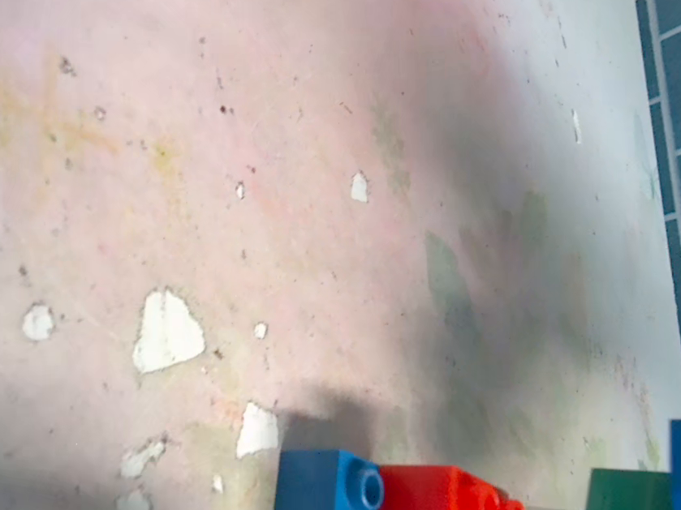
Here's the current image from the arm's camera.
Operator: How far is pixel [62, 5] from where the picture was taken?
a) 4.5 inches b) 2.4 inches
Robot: a)
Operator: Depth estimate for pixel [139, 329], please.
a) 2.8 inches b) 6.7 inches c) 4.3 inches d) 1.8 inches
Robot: c)
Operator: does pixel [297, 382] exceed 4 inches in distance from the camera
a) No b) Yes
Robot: b)
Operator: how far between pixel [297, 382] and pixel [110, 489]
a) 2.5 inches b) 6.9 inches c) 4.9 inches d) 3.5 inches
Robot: a)
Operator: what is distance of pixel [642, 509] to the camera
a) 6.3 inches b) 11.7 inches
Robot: a)
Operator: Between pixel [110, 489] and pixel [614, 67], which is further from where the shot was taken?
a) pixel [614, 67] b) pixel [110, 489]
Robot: a)
